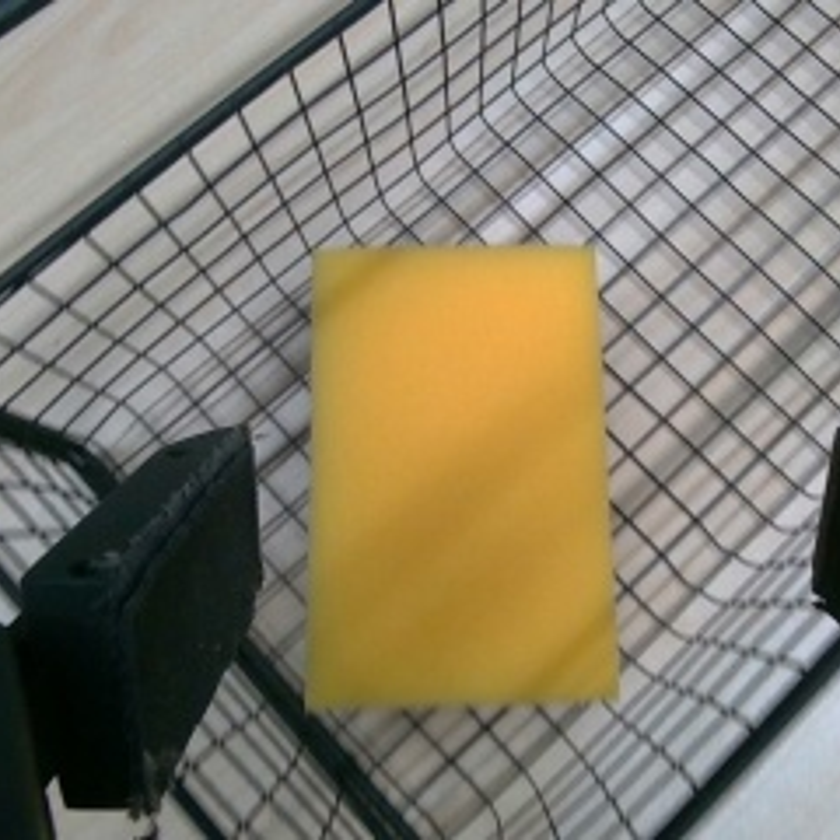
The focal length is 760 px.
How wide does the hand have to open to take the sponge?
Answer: 67 mm.
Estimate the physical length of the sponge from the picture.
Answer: 105 mm.
